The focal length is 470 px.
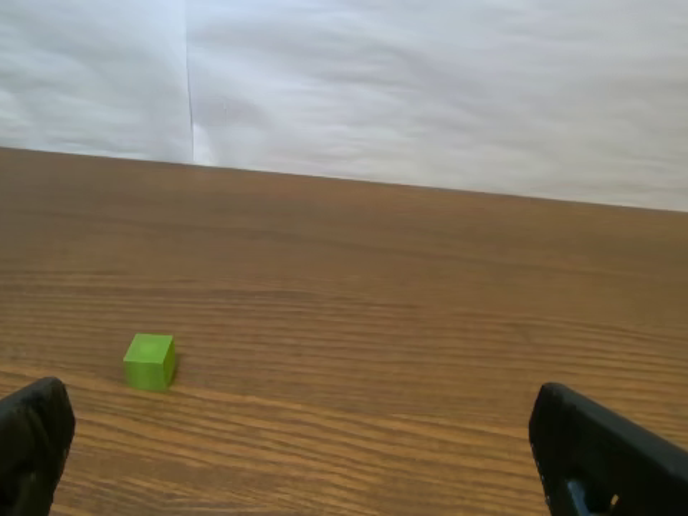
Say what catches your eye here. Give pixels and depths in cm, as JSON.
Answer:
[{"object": "green cube", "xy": [151, 360], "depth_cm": 29.5}, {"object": "white wall", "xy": [445, 86], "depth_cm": 57.0}]

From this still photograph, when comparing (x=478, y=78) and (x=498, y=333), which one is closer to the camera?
(x=498, y=333)

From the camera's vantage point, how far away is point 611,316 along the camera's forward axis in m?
0.437

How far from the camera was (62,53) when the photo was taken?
0.562m

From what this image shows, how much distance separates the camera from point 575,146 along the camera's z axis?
605 mm

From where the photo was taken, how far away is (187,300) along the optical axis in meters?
0.390

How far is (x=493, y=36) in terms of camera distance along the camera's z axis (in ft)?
1.767

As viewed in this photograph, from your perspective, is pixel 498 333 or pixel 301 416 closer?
pixel 301 416

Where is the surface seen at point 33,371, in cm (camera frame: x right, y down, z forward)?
(-21.6, 7.9, 30.4)

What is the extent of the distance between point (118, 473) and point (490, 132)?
540 mm

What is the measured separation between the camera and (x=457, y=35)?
539 millimetres

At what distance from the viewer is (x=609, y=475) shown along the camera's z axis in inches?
3.02

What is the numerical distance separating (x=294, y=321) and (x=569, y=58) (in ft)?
1.431

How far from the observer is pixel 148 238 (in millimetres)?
467

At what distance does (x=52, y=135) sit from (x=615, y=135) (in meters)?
0.737

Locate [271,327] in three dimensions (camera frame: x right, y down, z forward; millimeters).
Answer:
(-59, 56, 374)

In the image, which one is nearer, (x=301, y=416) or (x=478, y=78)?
(x=301, y=416)

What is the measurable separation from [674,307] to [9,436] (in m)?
0.531
